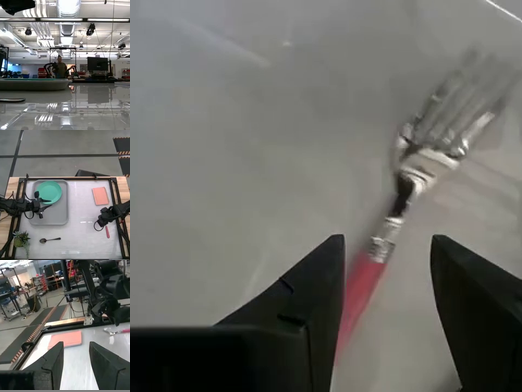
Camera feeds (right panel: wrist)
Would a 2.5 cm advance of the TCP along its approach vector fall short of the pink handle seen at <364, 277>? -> yes
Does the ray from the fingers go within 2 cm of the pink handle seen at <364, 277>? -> no
